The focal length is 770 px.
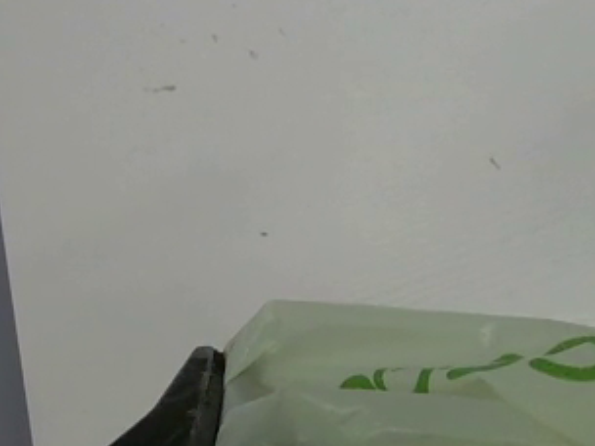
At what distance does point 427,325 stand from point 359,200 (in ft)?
0.241

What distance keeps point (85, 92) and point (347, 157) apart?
0.183 m

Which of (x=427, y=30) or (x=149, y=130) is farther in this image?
(x=149, y=130)

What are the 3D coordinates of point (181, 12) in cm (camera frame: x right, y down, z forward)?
(-6.9, -12.3, 45.6)

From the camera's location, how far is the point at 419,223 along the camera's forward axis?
363mm

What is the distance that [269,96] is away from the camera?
415 mm

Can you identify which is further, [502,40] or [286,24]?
[286,24]

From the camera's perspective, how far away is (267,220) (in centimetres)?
39.6

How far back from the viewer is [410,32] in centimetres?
39.1

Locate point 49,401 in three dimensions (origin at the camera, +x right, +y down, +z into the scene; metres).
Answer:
(-0.141, 0.102, 0.422)

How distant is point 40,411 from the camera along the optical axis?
423mm

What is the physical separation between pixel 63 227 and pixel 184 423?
37.2 cm

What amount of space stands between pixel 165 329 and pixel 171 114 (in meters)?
0.124

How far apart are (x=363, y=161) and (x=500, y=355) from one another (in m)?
0.118

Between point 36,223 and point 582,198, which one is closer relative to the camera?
point 582,198

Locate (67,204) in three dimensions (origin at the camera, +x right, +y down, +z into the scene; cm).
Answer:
(-13.8, -1.1, 45.4)

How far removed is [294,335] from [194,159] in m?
0.123

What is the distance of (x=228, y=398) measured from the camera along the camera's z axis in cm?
11.5

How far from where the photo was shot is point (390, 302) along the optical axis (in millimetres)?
358

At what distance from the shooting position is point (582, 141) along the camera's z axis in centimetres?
34.2

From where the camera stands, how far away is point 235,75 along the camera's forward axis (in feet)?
1.403

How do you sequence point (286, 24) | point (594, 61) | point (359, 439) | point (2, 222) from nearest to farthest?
point (359, 439), point (594, 61), point (286, 24), point (2, 222)

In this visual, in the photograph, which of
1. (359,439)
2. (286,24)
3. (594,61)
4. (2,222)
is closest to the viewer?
(359,439)
